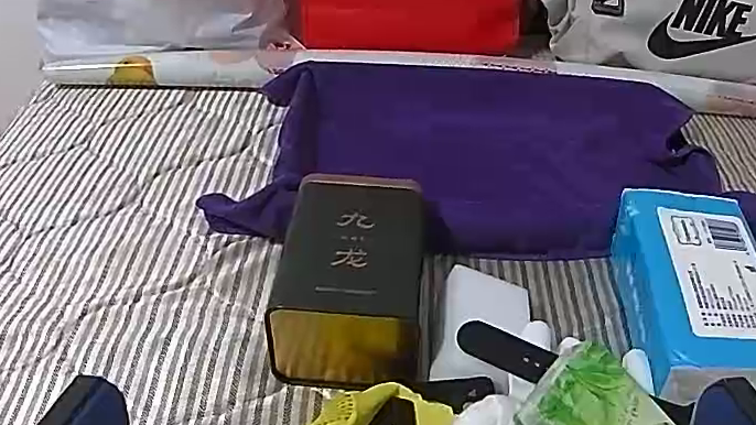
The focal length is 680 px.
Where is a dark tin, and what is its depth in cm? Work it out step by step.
Position in the image: (354, 284)
Endpoints: (273, 277), (424, 288)
Apparent span = √((424 - 273)² + (288 - 277)²) = 151 px
True span ≈ 8.0 cm
Depth = focal length · true span / apparent span = 680 · 8.0 / 151 = 36.0 cm
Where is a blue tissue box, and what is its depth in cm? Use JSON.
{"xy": [712, 284], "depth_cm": 36.8}
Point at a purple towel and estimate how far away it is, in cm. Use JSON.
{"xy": [492, 152], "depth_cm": 56.8}
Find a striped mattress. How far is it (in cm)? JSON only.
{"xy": [73, 262], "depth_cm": 43.2}
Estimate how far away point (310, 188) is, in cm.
41.6
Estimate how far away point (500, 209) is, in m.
0.455
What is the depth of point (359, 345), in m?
0.347
